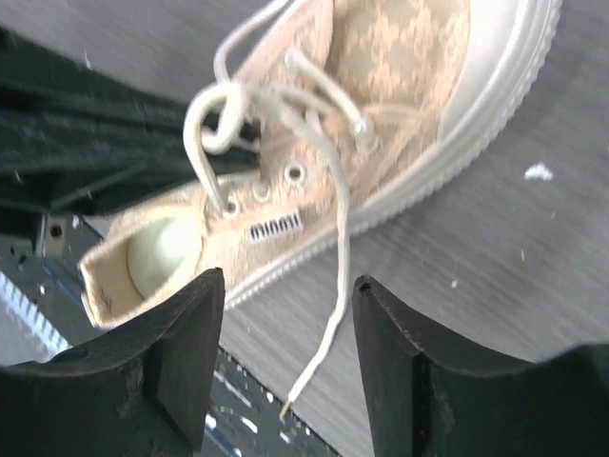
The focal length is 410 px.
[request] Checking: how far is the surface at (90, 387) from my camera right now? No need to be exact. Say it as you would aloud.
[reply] five centimetres
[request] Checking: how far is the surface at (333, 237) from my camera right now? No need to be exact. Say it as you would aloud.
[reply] nineteen centimetres
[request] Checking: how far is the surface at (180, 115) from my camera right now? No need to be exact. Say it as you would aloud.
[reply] thirteen centimetres
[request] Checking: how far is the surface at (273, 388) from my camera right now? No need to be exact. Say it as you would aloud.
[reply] twenty-six centimetres
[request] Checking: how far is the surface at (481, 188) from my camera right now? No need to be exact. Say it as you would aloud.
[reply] nineteen centimetres
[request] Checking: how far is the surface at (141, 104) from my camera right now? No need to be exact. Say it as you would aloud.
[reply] thirteen centimetres
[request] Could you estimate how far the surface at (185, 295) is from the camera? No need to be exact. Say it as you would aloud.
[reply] twelve centimetres
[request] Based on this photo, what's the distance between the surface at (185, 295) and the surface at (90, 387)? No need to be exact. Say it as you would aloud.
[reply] six centimetres
